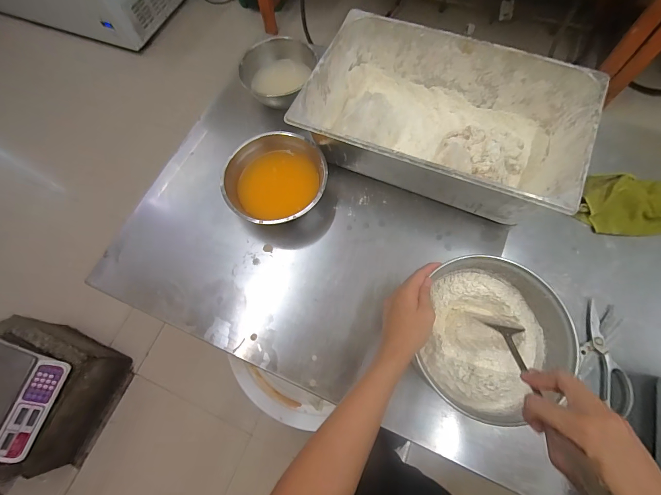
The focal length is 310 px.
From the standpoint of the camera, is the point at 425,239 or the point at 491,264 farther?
the point at 425,239

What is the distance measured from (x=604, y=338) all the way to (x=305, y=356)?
0.53 meters

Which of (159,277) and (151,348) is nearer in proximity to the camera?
(159,277)

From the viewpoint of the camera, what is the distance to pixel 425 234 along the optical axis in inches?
25.54

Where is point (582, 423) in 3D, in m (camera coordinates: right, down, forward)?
(0.228, 0.159, 0.282)

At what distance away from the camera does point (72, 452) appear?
4.456 feet

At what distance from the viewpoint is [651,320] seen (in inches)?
22.74

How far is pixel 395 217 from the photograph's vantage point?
668 millimetres

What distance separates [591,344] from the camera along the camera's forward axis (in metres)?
0.55

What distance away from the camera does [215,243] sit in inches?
26.07

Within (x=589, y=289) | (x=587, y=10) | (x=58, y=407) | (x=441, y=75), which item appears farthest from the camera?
(x=587, y=10)

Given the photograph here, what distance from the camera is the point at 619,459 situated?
10.62 inches

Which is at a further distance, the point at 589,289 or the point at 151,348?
the point at 151,348

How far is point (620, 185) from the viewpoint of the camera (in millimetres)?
615

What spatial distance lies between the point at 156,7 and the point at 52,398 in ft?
7.28

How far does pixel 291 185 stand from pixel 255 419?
111.9 cm

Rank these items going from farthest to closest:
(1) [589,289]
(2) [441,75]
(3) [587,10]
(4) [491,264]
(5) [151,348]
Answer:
1. (3) [587,10]
2. (5) [151,348]
3. (2) [441,75]
4. (1) [589,289]
5. (4) [491,264]

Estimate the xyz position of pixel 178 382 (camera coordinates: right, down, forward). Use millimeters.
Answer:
(-717, 637, 1511)

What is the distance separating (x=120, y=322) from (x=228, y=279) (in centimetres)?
135.0

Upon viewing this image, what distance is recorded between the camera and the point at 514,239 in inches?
25.14

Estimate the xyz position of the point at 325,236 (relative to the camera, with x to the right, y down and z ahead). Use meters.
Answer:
(-0.011, -0.025, 0.667)

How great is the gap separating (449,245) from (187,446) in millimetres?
1568

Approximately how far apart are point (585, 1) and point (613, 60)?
0.70 metres
